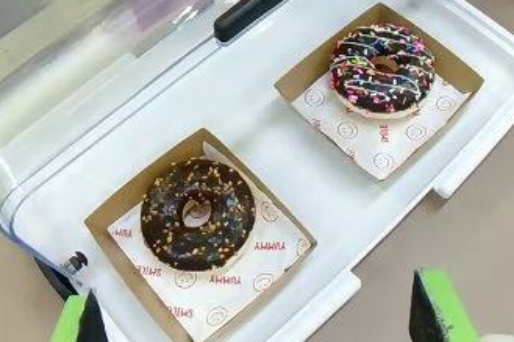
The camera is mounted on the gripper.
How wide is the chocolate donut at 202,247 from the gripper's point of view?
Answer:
0.087 m
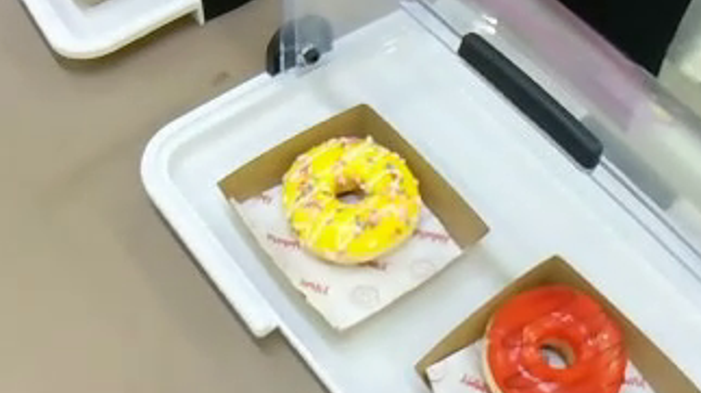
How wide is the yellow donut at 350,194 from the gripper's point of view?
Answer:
0.090 m
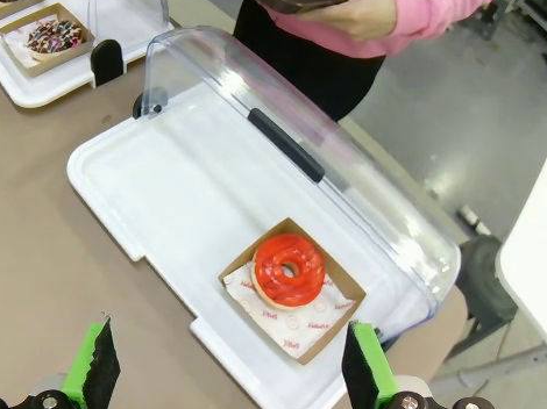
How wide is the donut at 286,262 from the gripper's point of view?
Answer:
0.091 m
